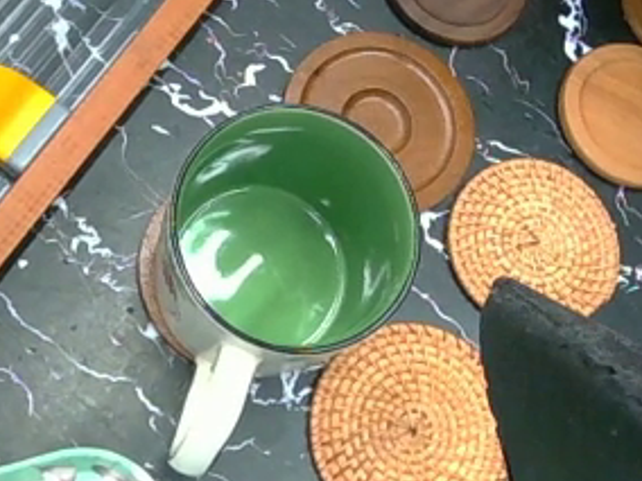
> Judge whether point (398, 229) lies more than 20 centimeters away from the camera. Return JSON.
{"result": true}
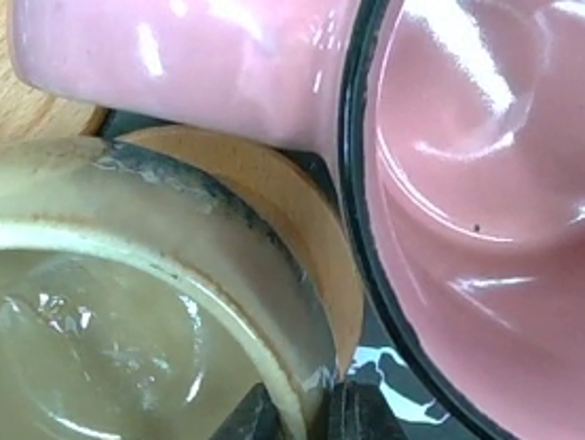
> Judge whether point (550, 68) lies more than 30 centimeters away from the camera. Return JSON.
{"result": false}
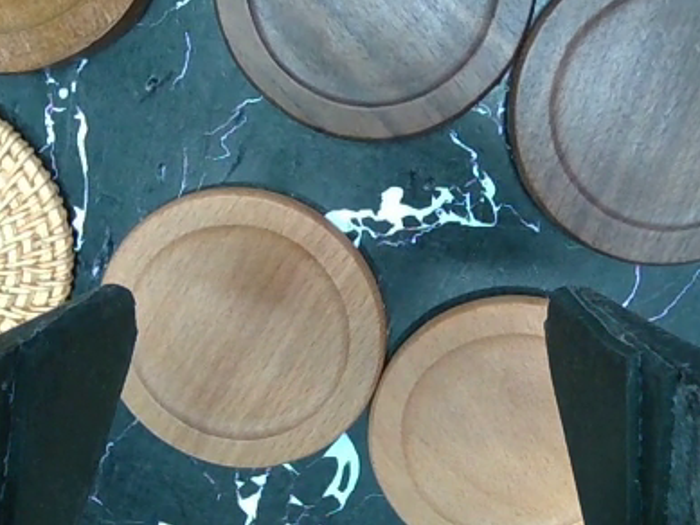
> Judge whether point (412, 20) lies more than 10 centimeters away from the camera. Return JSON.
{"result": true}
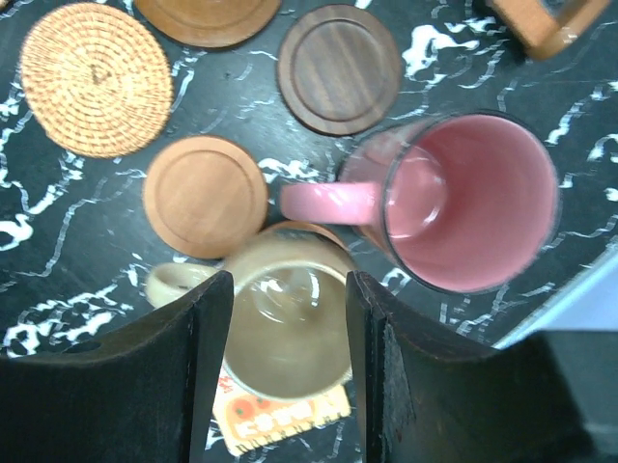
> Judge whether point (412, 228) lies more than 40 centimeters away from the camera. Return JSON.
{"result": false}
